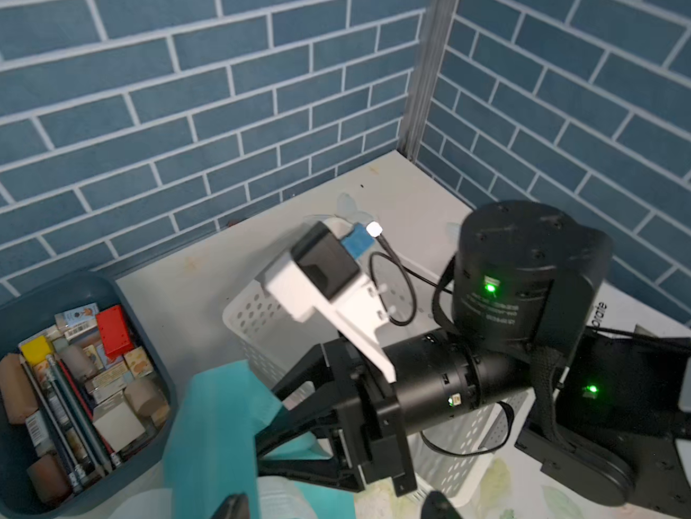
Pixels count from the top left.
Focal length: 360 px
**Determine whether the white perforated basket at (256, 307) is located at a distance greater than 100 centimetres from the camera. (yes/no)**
No

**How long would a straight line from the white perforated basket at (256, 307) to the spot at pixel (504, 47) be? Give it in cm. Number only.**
52.6

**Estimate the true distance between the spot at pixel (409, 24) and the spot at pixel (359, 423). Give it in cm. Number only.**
61.9

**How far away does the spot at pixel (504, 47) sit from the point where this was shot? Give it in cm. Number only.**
58.7

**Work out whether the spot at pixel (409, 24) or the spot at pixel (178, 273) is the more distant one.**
spot at pixel (409, 24)

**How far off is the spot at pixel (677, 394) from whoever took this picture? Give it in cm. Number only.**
16.9

